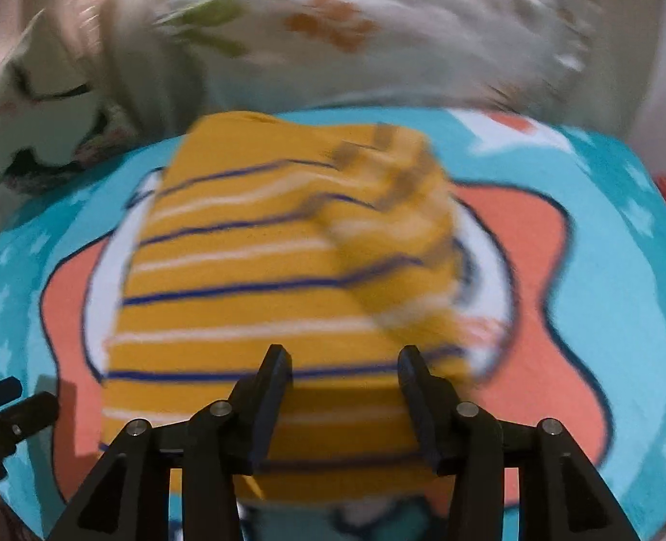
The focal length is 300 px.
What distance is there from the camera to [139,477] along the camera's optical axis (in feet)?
0.15

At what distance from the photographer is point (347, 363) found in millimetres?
119

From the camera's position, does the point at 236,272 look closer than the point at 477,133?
Yes

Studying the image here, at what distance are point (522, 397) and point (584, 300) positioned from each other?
0.09 metres

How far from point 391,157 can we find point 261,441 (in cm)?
15.8

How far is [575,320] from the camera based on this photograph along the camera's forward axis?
0.503ft

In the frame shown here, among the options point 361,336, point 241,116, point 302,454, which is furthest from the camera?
point 241,116

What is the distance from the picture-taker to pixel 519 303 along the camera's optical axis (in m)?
0.17

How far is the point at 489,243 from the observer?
7.58 inches

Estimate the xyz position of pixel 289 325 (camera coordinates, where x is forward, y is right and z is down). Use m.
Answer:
(0.127, -0.019, 0.024)

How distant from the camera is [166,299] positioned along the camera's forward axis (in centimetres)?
13.6

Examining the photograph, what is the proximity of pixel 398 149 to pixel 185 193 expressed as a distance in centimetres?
14.7

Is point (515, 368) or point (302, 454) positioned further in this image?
point (515, 368)

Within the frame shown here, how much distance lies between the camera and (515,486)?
11.0 centimetres

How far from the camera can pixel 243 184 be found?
16.8cm

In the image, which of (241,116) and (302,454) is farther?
(241,116)

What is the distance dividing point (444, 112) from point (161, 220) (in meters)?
0.30

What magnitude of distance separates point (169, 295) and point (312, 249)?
0.08 meters

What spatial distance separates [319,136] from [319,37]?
0.13m

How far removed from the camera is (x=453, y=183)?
8.84 inches

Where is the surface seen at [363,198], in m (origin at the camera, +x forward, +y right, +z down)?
(0.152, 0.016, -0.038)

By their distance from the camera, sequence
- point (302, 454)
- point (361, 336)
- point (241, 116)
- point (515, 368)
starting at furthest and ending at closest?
point (241, 116), point (515, 368), point (361, 336), point (302, 454)

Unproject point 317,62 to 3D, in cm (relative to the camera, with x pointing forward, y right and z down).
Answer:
(24.1, -1.7, -20.6)
